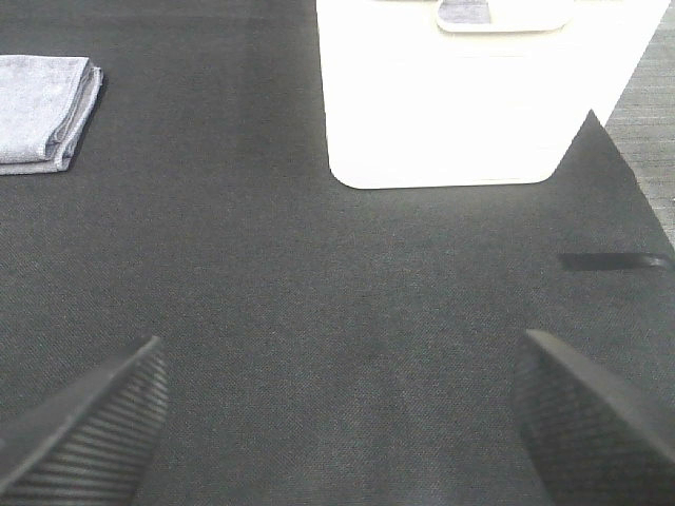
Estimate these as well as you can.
- What's the camera depth reading for the surface at <343, 90> in cm?
- about 38.2 cm
- Estimate depth: the surface at <273, 34>. I need it in cm.
- about 63.5 cm
- Now determine: the surface at <275, 352> or the surface at <420, 242>, which is farther from the camera?
- the surface at <420, 242>
- Between the surface at <46, 174> and the surface at <319, 289>, which is at greater depth?
- the surface at <46, 174>
